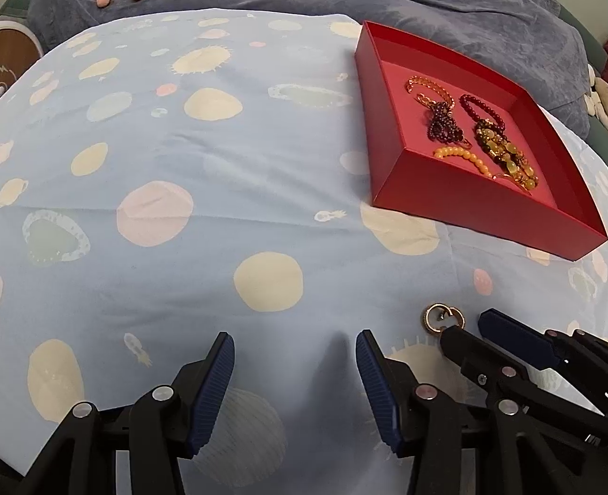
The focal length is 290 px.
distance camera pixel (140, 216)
15.1cm
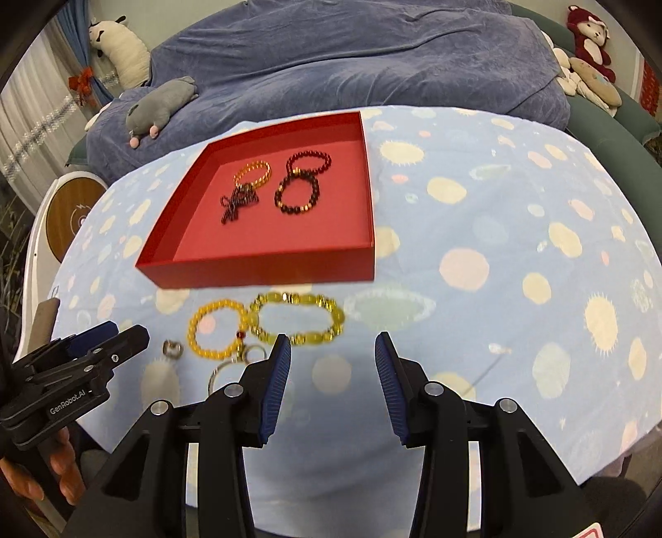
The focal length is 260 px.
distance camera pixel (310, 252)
18.3cm
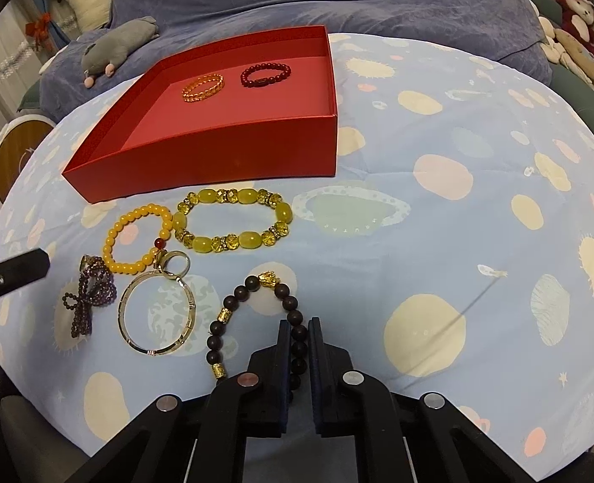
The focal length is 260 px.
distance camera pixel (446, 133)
19.1cm
